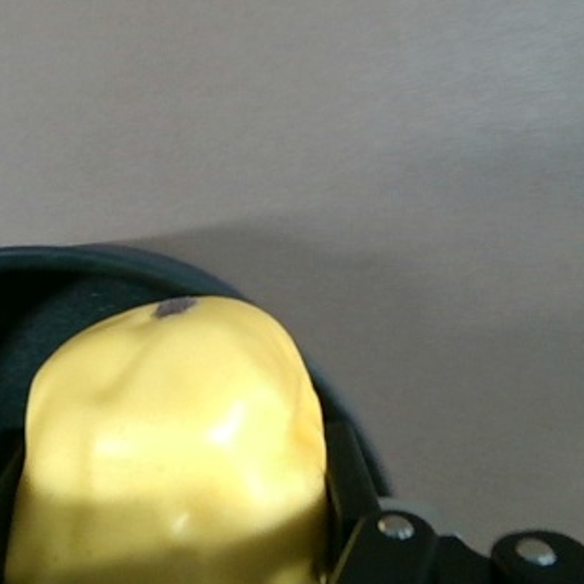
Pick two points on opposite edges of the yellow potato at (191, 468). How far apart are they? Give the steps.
Real size ≈ 5.5 cm
Opposite edges: (23, 468), (327, 468)
Size in pixels = 327 − 23 = 304 px
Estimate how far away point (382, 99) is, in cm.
24.8
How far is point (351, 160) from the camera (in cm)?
24.8
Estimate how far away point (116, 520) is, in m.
0.12
